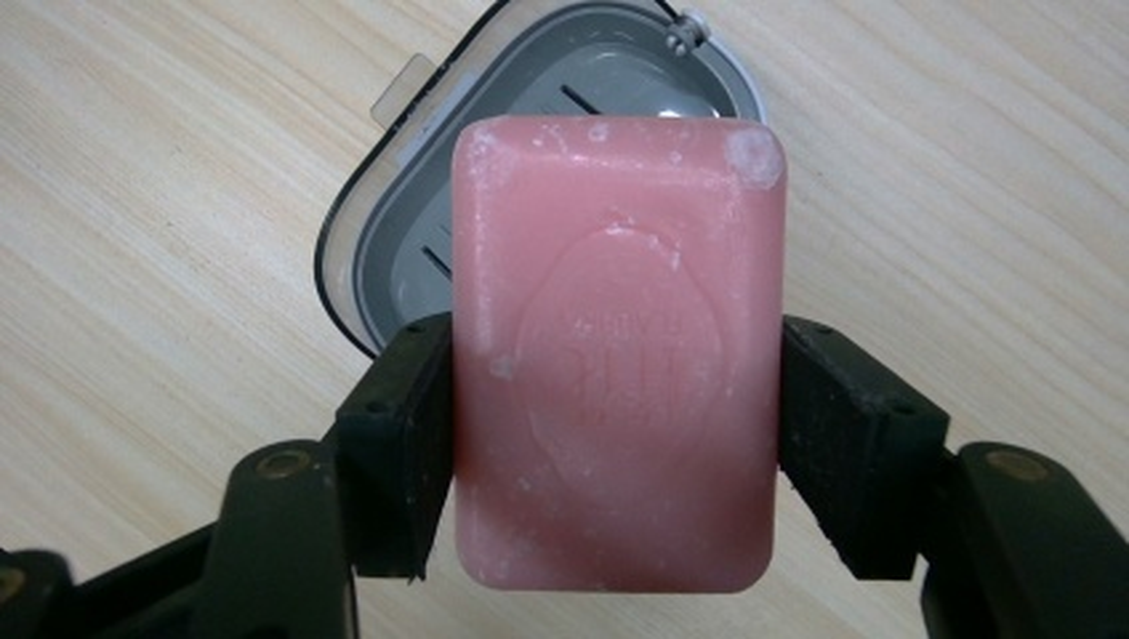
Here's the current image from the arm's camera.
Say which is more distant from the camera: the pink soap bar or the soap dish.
the soap dish
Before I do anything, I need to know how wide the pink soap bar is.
49 mm
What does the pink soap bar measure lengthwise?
71 mm
